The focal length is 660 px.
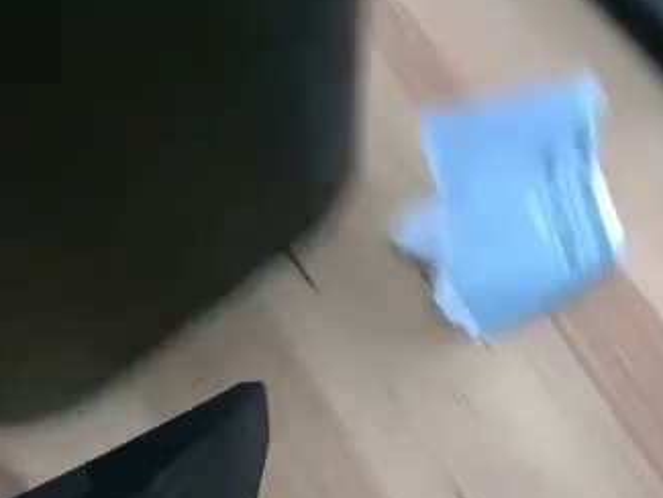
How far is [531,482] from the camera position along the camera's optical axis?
0.158 meters

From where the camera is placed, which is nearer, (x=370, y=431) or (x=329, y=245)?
(x=370, y=431)

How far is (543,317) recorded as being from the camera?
17.4 cm

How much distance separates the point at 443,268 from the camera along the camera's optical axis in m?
0.176

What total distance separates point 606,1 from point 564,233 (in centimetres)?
9.2

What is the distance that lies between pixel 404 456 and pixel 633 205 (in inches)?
3.82

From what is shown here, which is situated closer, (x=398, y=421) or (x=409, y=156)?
(x=398, y=421)

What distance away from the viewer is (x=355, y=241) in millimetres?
193

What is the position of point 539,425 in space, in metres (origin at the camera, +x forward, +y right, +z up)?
(0.163, 0.054, -0.046)

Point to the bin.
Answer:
[54, 145]

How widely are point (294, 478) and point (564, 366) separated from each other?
77 mm

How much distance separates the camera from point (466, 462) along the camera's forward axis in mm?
163

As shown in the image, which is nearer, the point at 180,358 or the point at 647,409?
the point at 647,409

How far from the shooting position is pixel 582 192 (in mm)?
172

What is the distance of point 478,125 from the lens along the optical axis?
174mm

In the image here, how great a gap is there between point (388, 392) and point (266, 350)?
36mm

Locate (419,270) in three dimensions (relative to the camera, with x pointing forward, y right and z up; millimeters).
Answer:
(186, 25, -6)

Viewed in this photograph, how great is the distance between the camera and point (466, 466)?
0.163 meters
